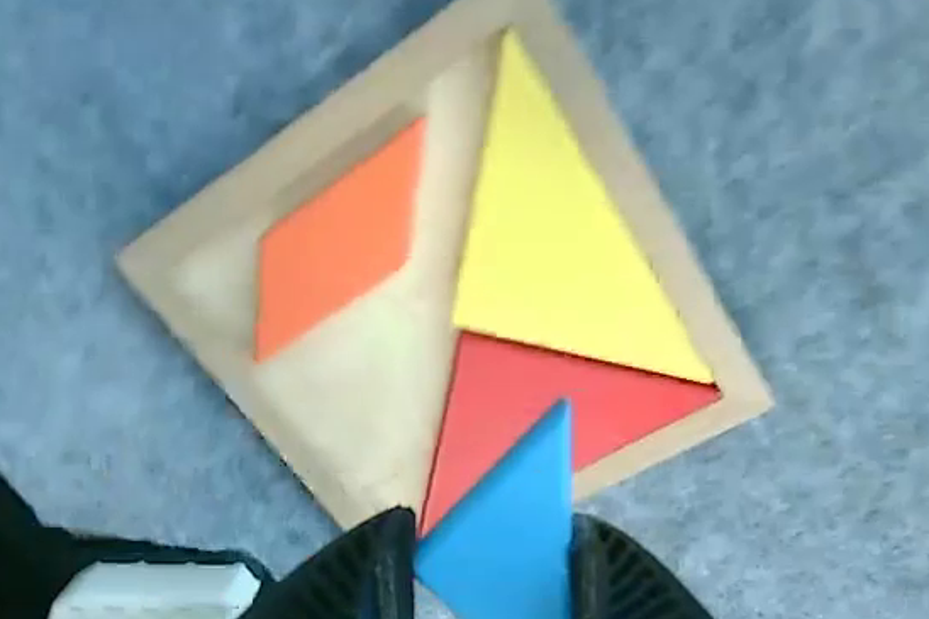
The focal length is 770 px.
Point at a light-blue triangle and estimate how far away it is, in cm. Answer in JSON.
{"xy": [504, 570], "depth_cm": 11.9}
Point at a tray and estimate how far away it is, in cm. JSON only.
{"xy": [183, 265], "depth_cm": 20.3}
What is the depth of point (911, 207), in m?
0.198
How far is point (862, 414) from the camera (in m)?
0.224
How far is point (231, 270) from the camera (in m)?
0.204
